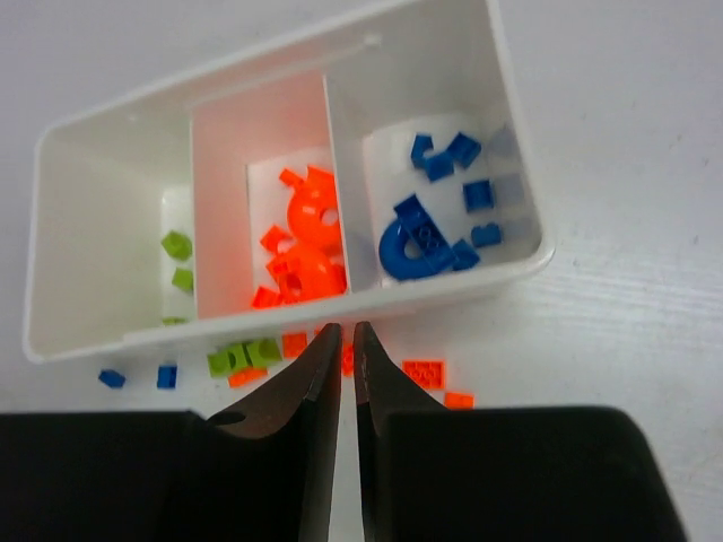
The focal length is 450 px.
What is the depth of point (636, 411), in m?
0.226
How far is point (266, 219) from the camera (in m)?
0.307
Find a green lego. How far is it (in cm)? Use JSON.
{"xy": [176, 243], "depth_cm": 31.9}
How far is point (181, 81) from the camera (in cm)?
24.3
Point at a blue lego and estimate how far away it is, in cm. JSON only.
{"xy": [478, 194], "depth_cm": 26.3}
